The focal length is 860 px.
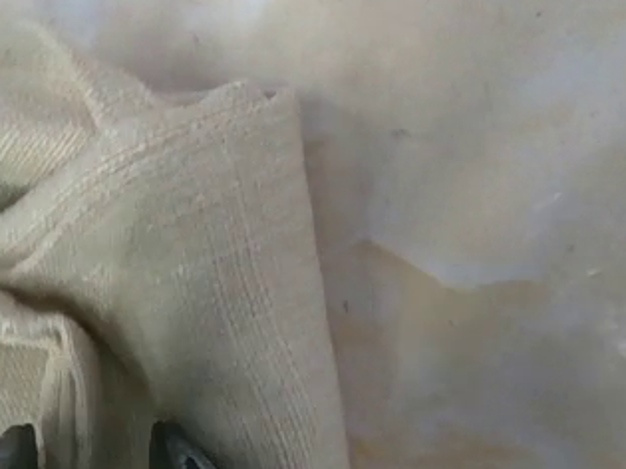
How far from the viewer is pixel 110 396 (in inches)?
5.35

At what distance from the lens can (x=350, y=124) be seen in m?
0.146

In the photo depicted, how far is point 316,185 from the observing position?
0.148 meters

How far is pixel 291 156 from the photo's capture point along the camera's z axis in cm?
13.1

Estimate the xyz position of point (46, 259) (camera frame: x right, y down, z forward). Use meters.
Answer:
(-0.040, 0.003, 0.125)

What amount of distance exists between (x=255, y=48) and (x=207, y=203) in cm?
4.2

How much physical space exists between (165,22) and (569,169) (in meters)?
0.076

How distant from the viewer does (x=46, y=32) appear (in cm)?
13.2

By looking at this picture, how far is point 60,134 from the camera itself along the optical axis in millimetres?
125

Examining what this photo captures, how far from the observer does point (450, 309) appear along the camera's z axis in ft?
0.450

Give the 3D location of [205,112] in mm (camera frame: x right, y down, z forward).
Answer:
(-16, -17, 124)

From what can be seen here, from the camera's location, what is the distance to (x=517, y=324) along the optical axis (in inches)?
5.24

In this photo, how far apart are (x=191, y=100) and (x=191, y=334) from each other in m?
0.034

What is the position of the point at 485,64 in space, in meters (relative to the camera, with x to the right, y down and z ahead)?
(0.024, -0.024, 0.138)

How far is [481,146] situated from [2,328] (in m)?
0.079

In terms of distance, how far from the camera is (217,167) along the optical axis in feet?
0.405

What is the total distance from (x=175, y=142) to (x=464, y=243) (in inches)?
1.83

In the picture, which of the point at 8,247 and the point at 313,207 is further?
the point at 313,207
